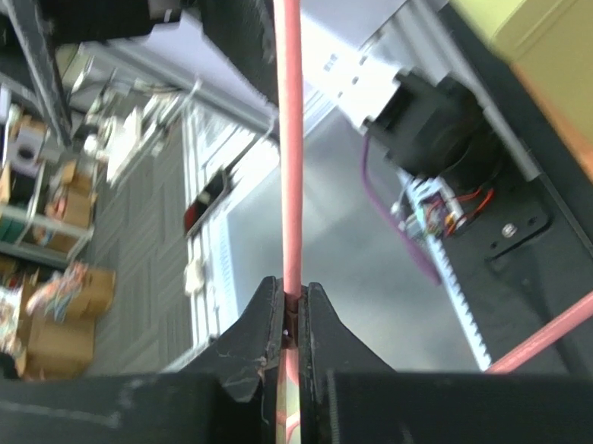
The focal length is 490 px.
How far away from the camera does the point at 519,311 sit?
1.411 ft

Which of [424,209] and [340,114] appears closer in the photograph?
[424,209]

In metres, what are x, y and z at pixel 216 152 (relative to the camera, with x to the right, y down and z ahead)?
(-0.163, -0.142, 1.007)

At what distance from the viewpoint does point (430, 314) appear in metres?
0.501

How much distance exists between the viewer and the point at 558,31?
1.076 ft

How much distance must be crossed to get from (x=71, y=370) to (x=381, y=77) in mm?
3629

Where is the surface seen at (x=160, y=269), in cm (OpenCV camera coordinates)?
(-83.3, 29.5, 300.5)

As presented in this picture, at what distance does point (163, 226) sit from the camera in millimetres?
3178

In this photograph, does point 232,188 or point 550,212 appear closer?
point 550,212

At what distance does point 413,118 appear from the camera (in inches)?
16.37

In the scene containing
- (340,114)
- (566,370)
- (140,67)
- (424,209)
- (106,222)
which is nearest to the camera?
(566,370)

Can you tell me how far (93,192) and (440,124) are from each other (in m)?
4.550

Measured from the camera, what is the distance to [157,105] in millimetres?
1282

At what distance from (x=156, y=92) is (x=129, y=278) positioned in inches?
113.10

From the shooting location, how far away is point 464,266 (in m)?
0.488

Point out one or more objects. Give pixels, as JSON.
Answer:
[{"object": "pink hanger", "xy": [288, 136]}]

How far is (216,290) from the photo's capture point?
2.730 feet

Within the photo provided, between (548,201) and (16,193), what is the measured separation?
443.7cm
